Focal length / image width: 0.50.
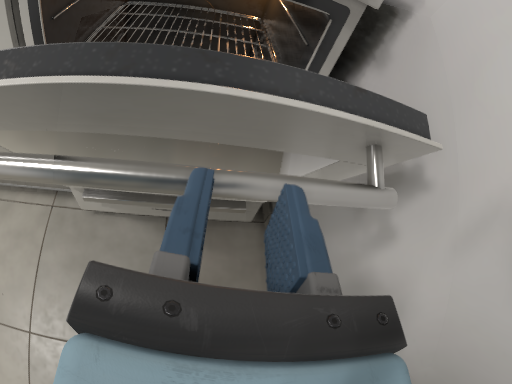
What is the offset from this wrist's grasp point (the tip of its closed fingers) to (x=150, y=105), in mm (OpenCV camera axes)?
(-68, -69, 36)

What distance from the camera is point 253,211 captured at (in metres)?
0.83

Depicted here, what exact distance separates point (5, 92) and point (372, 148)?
0.32 m

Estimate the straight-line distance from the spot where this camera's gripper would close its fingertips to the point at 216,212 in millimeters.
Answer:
696

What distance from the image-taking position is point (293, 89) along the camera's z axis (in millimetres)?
177

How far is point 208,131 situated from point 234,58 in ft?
0.24

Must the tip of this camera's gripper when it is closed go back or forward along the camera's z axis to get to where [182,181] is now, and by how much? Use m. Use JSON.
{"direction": "forward", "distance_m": 0.038}

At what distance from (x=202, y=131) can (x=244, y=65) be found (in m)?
0.07

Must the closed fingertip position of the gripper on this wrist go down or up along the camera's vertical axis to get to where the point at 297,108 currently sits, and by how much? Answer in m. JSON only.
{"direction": "up", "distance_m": 0.064}

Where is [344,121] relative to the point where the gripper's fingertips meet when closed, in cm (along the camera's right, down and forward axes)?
(7.5, -6.1, 5.4)

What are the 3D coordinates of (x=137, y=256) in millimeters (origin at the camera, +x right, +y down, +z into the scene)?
(-383, 209, 758)

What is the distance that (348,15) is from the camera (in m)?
0.35

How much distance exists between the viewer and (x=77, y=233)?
2.379ft

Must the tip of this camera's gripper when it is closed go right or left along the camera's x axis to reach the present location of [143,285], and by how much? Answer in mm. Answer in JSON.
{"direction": "left", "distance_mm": 21}

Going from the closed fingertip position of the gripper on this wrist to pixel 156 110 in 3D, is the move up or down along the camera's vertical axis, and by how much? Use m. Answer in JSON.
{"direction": "up", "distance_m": 0.067}

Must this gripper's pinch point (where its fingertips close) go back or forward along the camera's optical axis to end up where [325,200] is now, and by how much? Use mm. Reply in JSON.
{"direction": "forward", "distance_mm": 71}

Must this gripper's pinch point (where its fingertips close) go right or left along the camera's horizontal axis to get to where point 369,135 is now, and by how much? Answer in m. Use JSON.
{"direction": "right", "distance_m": 0.106}

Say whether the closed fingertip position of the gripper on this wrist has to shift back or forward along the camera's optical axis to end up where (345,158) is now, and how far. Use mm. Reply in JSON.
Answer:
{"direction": "forward", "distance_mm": 151}

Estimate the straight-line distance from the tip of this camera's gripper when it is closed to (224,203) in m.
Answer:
0.61

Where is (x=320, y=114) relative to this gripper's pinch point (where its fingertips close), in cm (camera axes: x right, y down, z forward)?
(5.4, -6.3, 4.6)
